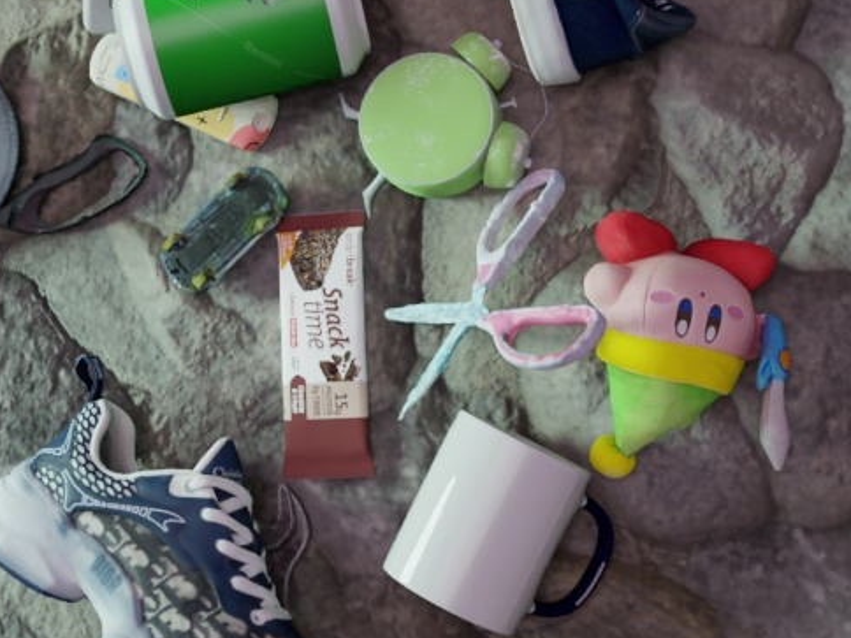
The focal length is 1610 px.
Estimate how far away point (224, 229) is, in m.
0.96
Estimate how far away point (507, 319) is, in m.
0.88
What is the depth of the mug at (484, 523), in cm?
88.1
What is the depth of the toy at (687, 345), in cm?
87.4
